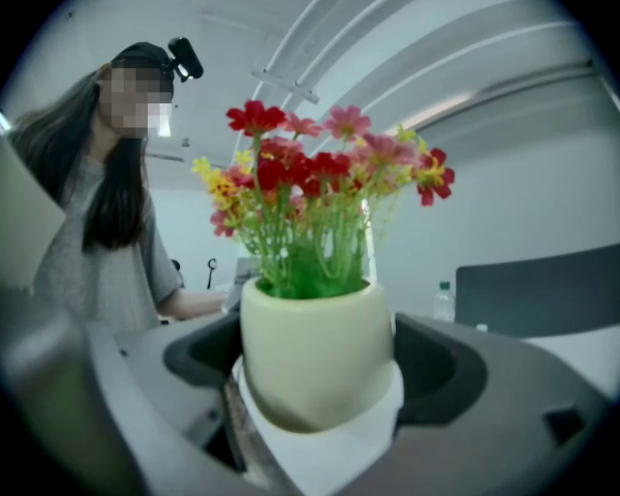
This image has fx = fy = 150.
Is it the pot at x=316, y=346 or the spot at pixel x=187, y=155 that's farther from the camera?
the spot at pixel x=187, y=155

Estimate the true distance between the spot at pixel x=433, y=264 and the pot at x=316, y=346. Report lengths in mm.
934 millimetres

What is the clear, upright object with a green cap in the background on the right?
A plastic bottle

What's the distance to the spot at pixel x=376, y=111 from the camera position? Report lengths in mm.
677 millimetres

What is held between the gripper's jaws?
A pale flower pot

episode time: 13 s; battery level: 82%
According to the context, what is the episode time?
The episode time is 13 s.

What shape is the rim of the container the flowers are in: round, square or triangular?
Round

